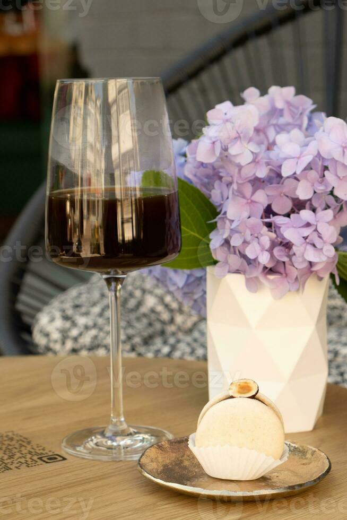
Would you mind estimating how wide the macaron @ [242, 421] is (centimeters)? The macaron @ [242, 421] is roughly 4.8 cm across.
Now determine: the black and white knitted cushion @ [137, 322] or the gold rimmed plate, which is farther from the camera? Comparing how far the black and white knitted cushion @ [137, 322] and the gold rimmed plate are from the camera, the farther is the black and white knitted cushion.
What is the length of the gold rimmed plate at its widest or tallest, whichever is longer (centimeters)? In the real world, the longest dimension of the gold rimmed plate is about 10.7 cm.
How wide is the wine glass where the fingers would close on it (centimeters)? In reality, the wine glass is 8.3 cm wide.
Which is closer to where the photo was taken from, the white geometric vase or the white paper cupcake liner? Comparing the white geometric vase with the white paper cupcake liner, the nearer to the camera is the white paper cupcake liner.
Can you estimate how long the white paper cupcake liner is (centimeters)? In the real world, the longest dimension of the white paper cupcake liner is about 5.1 cm.
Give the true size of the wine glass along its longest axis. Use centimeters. Along its longest axis, the wine glass measures 23.6 cm.
